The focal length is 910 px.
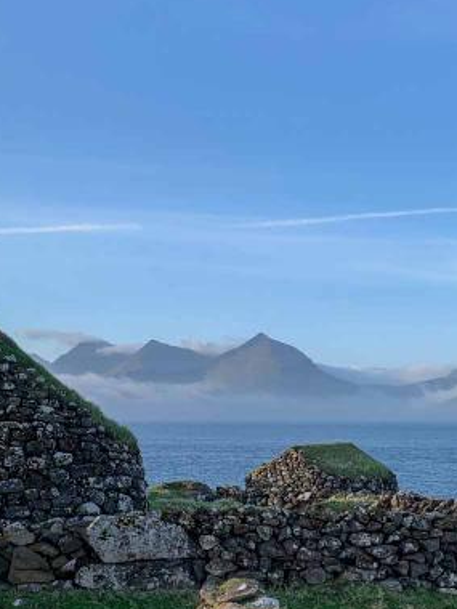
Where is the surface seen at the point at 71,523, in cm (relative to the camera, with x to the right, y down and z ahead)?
(-339, 473, 1920)

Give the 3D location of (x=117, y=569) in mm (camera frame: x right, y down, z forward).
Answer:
(-2327, 5601, 18726)

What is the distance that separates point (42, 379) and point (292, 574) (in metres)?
8.13

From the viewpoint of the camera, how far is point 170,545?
1938 cm

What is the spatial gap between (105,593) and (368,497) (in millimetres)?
20091

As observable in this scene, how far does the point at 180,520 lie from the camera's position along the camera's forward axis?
19.8 m

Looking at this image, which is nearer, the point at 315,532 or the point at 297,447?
the point at 315,532

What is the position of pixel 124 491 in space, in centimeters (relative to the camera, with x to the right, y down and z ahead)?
(-266, 478, 2282)

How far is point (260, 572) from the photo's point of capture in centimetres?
1987

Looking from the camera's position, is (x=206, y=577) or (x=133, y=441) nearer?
(x=206, y=577)

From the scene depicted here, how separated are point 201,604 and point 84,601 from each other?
2679 mm

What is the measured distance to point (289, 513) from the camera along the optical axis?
67.7 feet

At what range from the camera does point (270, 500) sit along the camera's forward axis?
33235 millimetres

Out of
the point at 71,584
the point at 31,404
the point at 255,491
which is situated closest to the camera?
the point at 71,584

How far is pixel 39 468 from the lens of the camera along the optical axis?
2177 cm

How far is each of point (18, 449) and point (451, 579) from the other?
35.2 ft

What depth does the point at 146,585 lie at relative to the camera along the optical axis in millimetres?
18864

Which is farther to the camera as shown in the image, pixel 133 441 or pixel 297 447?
pixel 297 447

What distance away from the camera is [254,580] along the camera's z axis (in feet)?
62.7

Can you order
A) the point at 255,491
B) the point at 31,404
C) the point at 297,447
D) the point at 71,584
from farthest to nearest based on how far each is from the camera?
the point at 297,447, the point at 255,491, the point at 31,404, the point at 71,584

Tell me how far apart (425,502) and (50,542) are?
16000 millimetres

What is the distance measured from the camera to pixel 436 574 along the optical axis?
21035 millimetres

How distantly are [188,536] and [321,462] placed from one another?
83.6 ft
